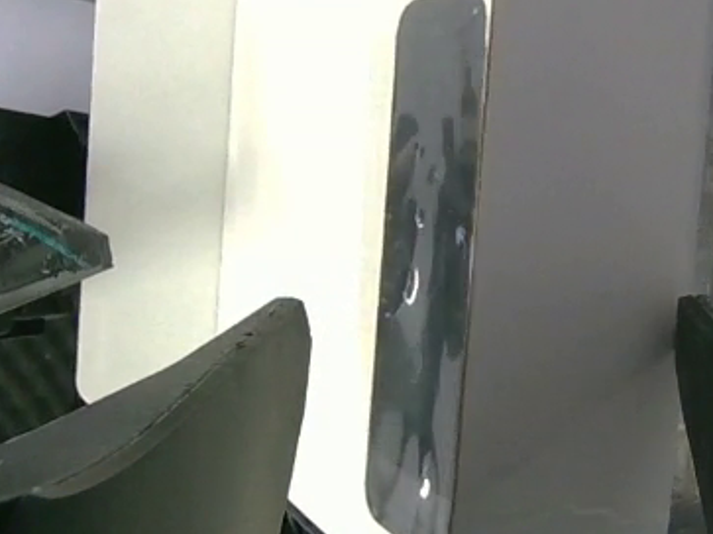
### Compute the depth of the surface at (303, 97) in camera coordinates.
Approx. 0.304 m

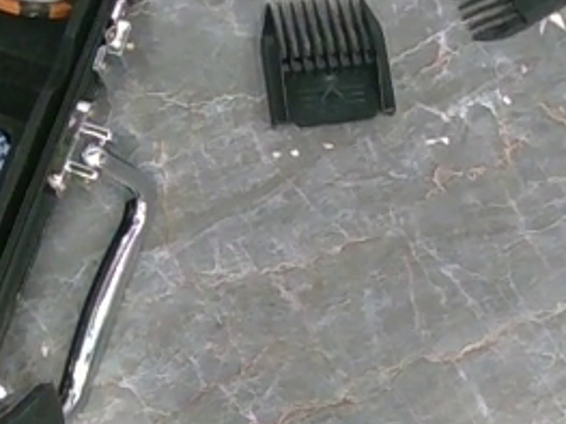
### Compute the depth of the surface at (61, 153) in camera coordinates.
Approx. 0.329 m

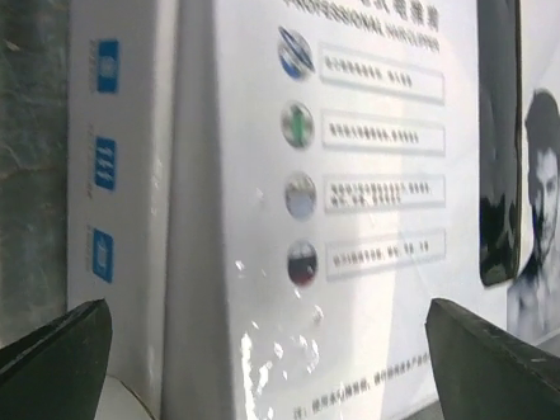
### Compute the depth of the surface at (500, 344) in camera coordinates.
Approx. 0.106 m

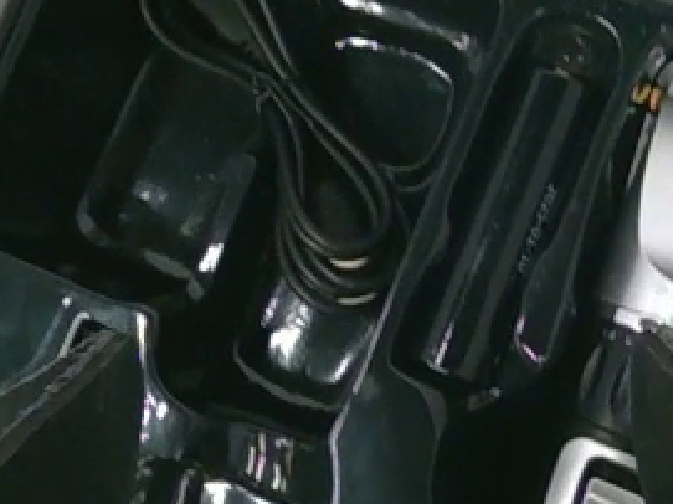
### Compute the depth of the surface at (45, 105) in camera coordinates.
Approx. 0.257 m

